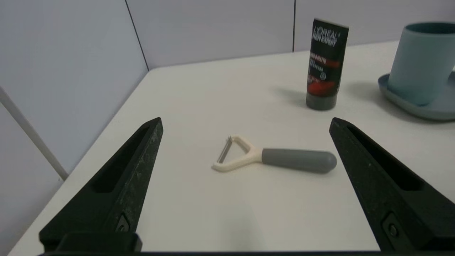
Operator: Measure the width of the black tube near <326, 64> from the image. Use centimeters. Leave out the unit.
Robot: 5.1
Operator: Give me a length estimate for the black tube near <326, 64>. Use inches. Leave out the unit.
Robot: 5.0
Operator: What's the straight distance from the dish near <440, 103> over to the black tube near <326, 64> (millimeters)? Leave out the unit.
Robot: 186
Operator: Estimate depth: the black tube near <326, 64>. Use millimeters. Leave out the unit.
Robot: 318
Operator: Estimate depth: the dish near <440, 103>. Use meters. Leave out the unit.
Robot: 0.336
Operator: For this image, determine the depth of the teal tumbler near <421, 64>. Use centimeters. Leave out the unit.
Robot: 30.6
